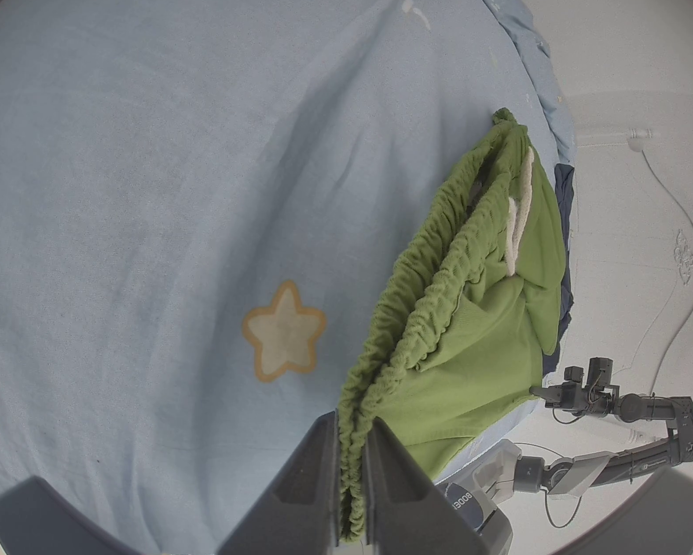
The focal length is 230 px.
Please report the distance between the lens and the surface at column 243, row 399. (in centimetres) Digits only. 7.5
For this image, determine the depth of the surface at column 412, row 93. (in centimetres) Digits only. 12.1
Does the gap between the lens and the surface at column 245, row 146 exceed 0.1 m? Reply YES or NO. NO
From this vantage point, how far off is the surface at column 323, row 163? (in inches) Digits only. 3.6
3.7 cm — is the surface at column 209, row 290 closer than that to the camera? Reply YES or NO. NO
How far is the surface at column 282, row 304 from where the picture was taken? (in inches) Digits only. 3.3
